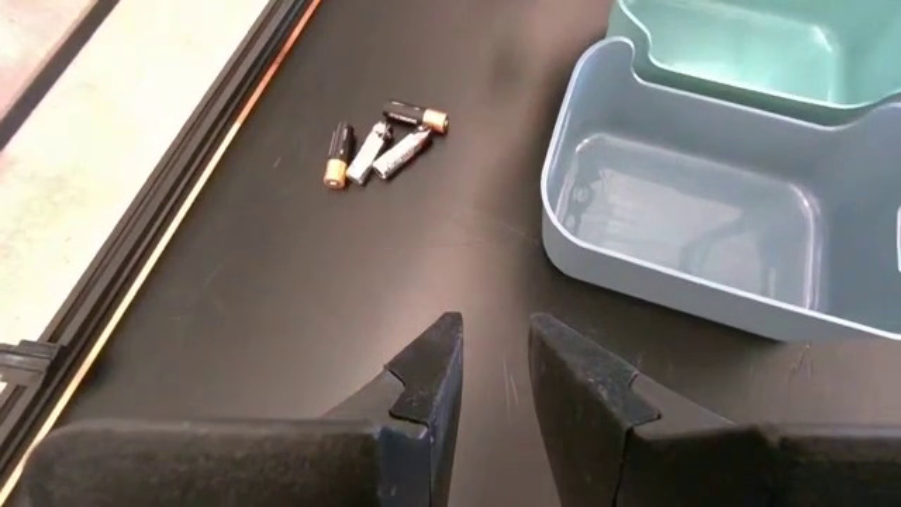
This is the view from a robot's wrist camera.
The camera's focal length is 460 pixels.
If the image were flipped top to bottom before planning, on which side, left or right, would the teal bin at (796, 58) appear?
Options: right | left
right

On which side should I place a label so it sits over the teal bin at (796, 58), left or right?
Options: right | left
right

